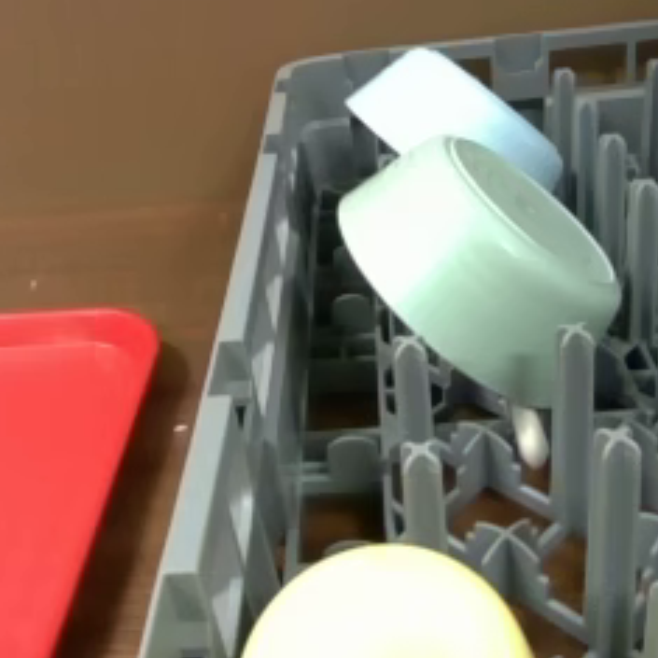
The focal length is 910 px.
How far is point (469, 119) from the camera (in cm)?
41.6
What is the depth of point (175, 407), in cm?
42.9
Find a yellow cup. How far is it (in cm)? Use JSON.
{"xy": [385, 648], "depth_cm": 17.7}
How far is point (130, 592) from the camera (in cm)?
33.2
